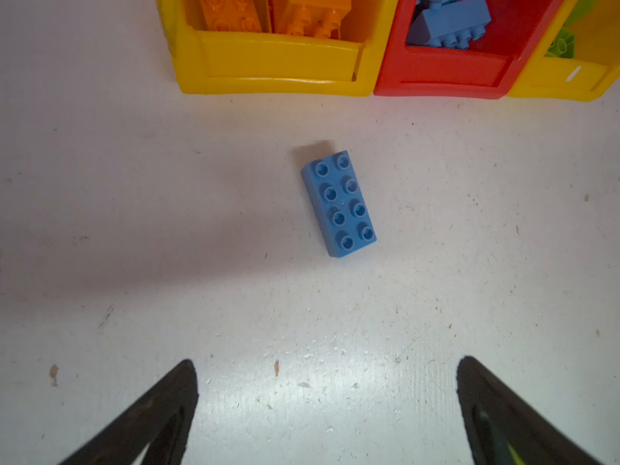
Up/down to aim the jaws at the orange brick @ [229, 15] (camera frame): up
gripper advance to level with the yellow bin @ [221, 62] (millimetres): 105
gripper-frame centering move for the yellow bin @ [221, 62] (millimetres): left: 56 / up: 100
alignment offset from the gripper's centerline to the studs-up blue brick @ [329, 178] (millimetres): right: 5 / up: 37
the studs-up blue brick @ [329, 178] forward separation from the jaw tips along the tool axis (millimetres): 110
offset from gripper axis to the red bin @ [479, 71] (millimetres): right: 117 / up: 98
